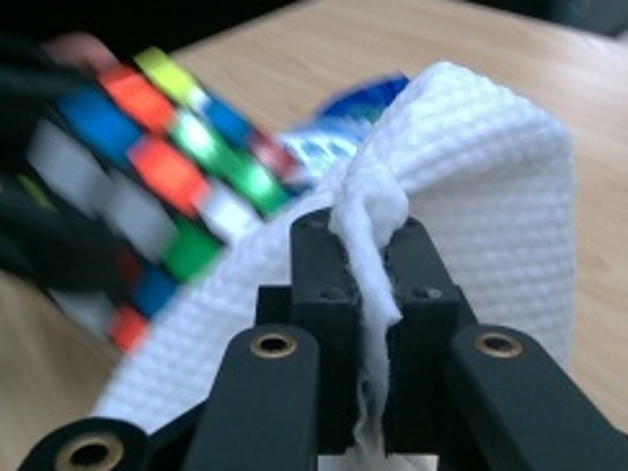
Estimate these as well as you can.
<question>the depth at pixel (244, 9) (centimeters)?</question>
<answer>Maybe 110.5 centimeters.</answer>
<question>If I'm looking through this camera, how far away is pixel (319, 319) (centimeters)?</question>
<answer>It's 7.7 centimeters away.</answer>
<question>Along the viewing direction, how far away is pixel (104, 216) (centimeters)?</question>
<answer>The depth is 13.6 centimeters.</answer>
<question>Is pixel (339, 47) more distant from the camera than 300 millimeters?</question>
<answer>Yep</answer>
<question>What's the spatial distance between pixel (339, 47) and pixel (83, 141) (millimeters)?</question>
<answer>Roughly 415 millimeters.</answer>
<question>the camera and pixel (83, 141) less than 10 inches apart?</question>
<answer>Yep</answer>
